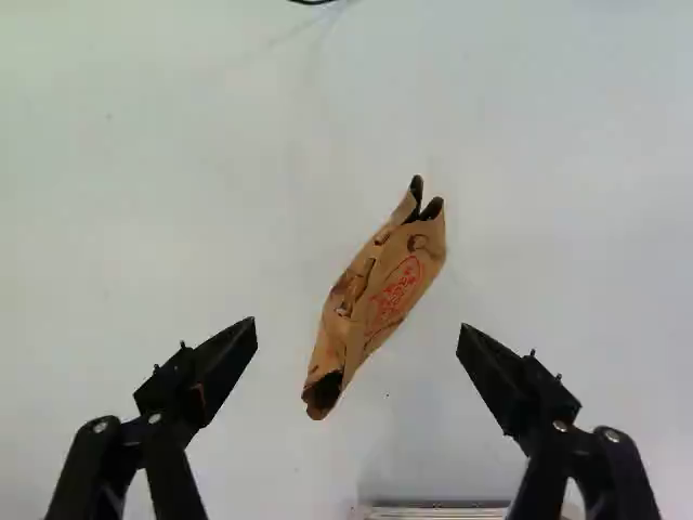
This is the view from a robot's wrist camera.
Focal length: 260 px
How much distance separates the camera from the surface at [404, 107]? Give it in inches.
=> The depth of the surface at [404, 107] is 27.0 inches.
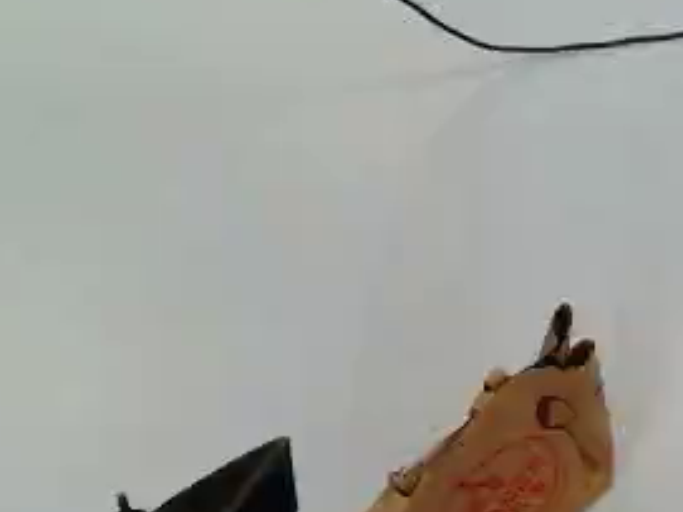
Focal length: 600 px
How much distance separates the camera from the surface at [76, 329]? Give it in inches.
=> The depth of the surface at [76, 329] is 42.4 inches.
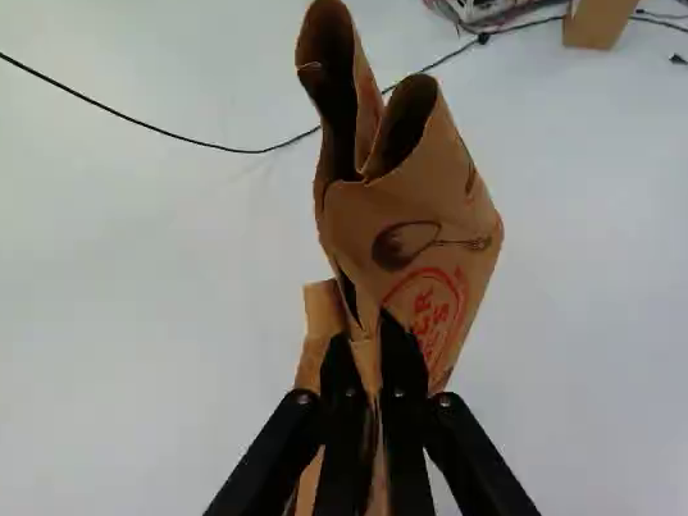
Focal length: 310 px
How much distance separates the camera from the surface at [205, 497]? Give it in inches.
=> The depth of the surface at [205, 497] is 32.3 inches.
